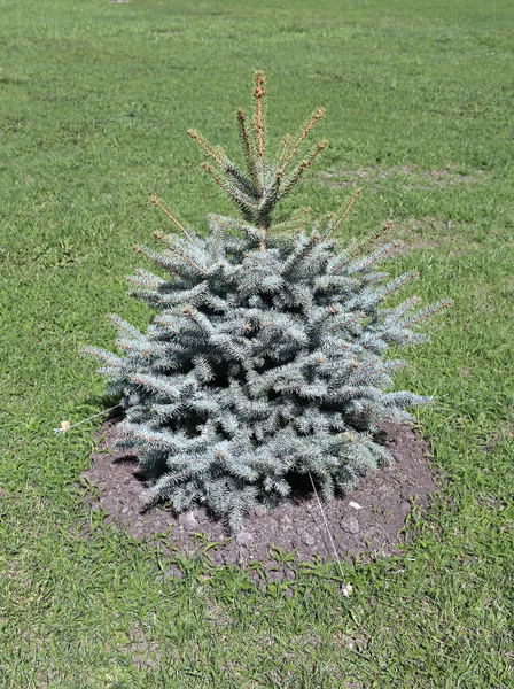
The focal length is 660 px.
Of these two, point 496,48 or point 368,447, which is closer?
point 368,447

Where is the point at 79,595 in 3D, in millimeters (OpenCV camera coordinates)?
(-769, 1088, 2852)

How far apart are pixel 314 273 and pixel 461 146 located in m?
6.66

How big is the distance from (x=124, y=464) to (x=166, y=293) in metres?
0.96

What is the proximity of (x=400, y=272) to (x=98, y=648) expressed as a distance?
3.97 m

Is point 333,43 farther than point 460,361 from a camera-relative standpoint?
Yes

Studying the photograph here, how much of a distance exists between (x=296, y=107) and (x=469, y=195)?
433 cm

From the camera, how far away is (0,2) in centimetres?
2033

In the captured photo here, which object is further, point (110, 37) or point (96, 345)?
point (110, 37)

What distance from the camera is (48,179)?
25.0ft

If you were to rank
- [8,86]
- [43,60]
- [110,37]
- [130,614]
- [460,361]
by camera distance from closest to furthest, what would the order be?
[130,614] → [460,361] → [8,86] → [43,60] → [110,37]

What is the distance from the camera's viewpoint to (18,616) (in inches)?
109

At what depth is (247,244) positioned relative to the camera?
120 inches

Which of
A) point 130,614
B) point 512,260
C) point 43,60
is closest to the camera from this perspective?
point 130,614

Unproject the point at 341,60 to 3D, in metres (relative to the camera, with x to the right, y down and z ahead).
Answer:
(1.81, -6.10, 14.11)

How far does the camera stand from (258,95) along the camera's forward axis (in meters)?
2.69

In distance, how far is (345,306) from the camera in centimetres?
317

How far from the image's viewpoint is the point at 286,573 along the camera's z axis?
114 inches

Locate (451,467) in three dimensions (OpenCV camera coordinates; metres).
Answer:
(1.05, 0.66, 3.54)

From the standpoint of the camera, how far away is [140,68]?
13.2 meters

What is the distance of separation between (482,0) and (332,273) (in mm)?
23921

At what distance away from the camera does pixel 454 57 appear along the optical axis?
1438 centimetres

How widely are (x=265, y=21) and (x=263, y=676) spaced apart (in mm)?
18776
